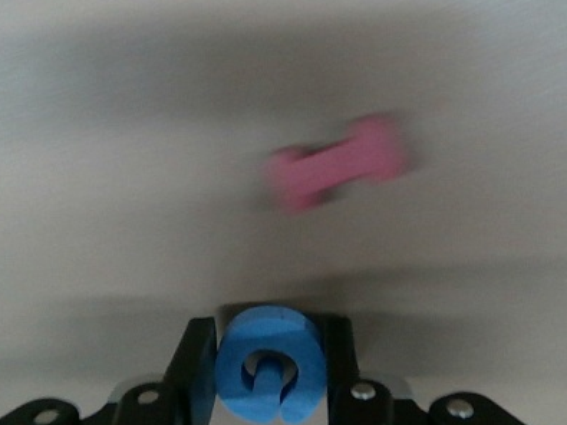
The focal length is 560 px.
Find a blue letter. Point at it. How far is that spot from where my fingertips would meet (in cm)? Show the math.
Where the fingertips would meet: pixel (269, 345), depth: about 16.4 cm
Blue letter: pixel (266, 375), depth: about 15.0 cm
Ahead = object depth - fingertip depth = 15.0 - 16.4 = -1.4 cm
Right of the fingertips: about 0.0 cm
Down from the fingertips: about 0.3 cm
Total distance = sqrt(ahead^2 + right^2 + down^2) = sqrt((-1.4)^2 + 0.0^2 + 0.3^2) = 1.4 cm
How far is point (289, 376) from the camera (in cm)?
15.4
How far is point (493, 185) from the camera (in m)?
0.14
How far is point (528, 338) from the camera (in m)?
0.15
